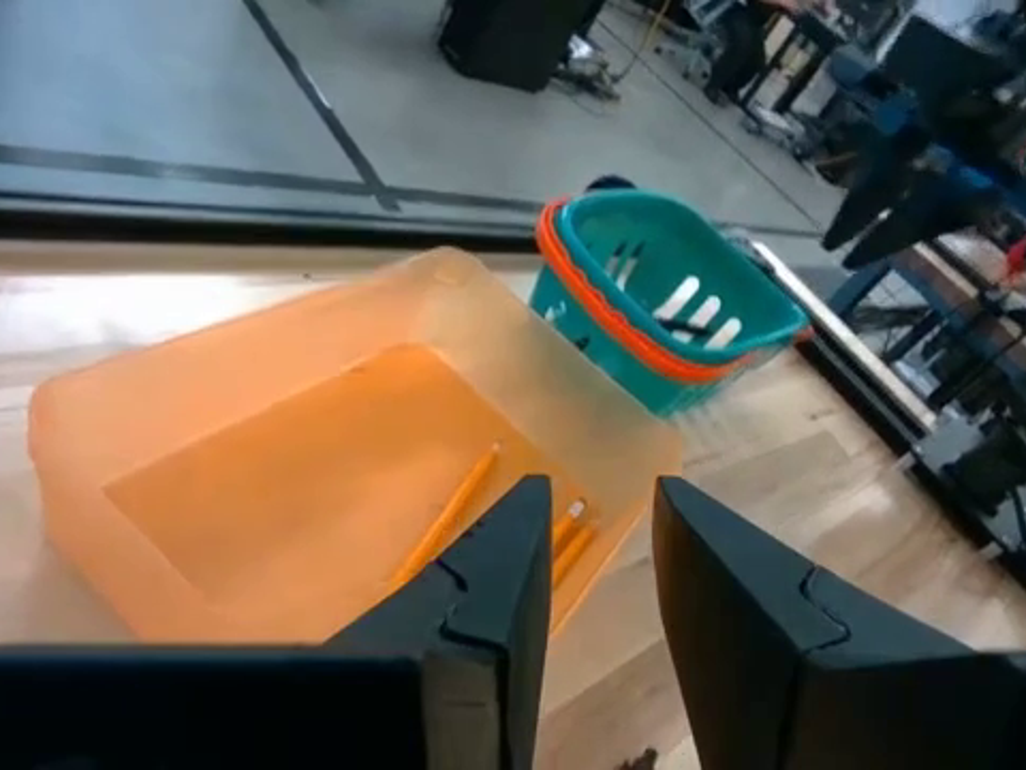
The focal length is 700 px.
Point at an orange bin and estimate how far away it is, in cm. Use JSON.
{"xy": [261, 450], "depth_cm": 33.1}
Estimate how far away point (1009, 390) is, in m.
0.65
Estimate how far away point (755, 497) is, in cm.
52.2
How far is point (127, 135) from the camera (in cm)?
185.5
